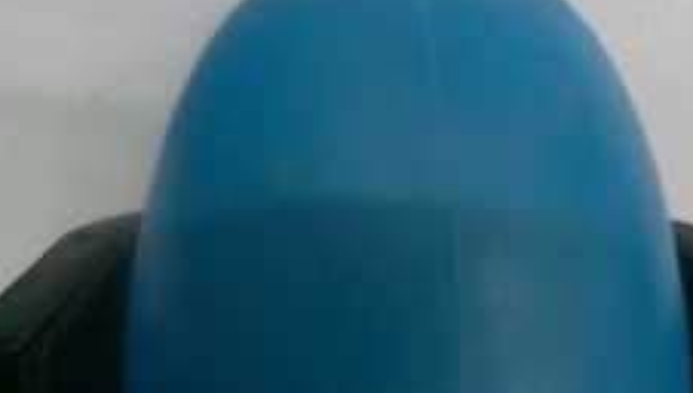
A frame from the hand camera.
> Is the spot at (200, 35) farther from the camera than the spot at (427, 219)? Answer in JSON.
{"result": true}
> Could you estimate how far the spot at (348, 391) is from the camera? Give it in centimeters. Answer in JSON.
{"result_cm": 6.0}
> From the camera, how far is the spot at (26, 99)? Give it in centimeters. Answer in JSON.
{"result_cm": 20.1}
